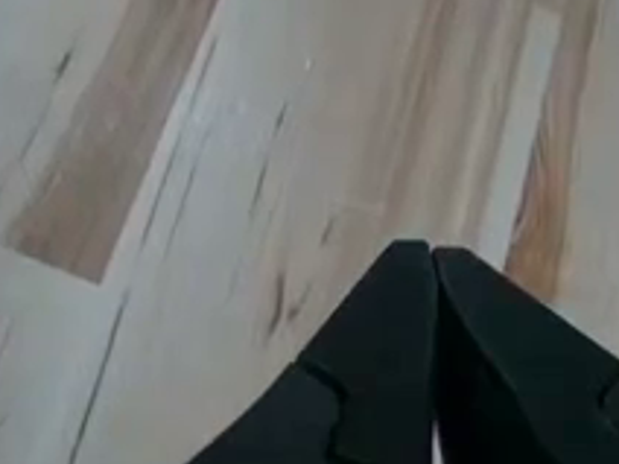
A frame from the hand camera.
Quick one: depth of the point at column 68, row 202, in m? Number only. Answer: 0.198
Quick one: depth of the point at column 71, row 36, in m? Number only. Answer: 0.204
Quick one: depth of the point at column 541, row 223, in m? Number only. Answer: 0.237
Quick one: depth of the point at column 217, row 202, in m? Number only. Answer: 0.209
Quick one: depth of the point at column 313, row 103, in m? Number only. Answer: 0.222
